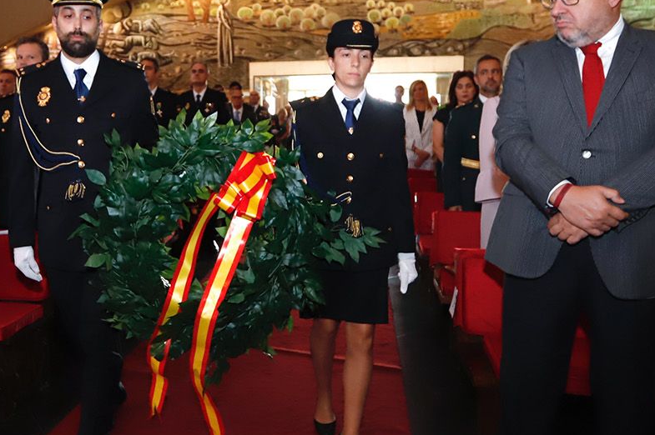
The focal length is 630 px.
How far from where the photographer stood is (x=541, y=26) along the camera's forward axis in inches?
687

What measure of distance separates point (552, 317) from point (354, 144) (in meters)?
0.92

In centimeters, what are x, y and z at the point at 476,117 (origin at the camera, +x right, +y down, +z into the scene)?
(109, -77, 496)

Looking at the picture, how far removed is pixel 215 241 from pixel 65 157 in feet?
2.30

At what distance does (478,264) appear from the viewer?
2.82m

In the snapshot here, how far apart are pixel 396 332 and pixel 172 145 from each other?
9.72 feet

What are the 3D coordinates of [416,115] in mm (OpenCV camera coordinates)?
(1155, -1409, 8808)

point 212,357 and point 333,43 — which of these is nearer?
point 212,357

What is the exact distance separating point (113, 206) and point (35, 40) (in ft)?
9.36

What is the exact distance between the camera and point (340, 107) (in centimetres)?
258

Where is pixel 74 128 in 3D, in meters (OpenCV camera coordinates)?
(-0.97, -0.34, 2.28)

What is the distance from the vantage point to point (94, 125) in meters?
2.29

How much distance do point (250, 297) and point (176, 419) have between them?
1.36m

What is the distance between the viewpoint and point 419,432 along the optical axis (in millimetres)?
3157

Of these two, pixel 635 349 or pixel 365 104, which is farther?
pixel 365 104

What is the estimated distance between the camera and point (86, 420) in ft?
7.66

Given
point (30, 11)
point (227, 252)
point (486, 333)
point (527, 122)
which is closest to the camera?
point (227, 252)

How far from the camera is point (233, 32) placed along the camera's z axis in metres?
17.7

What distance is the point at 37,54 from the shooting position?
423 centimetres

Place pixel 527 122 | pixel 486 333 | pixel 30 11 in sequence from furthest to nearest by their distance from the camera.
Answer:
pixel 30 11, pixel 486 333, pixel 527 122

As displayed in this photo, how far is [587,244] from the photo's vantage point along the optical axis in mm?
2157

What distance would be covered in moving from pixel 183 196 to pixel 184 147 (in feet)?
0.54

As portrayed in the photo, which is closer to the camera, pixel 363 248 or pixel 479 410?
pixel 363 248
